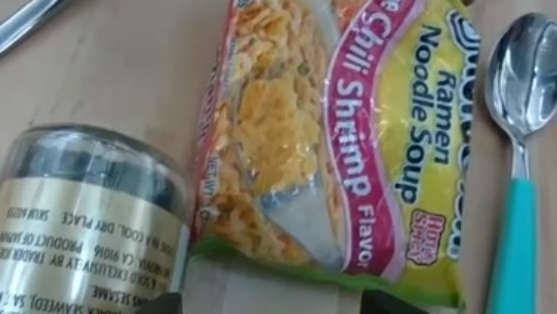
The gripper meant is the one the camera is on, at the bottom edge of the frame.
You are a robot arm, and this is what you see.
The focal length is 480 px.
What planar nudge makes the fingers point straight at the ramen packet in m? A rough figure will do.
0.03 m right, 0.03 m up.
